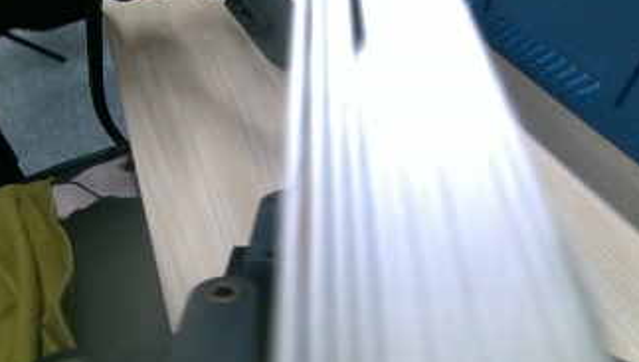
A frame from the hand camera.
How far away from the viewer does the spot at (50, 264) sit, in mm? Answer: 244 mm
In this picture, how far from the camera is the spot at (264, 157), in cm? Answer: 20 cm
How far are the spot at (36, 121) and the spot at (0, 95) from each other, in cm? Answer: 26 cm
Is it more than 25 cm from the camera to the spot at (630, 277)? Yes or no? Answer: no
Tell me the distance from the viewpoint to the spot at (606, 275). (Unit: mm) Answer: 152 mm
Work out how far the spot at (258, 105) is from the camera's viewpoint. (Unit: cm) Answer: 23 cm
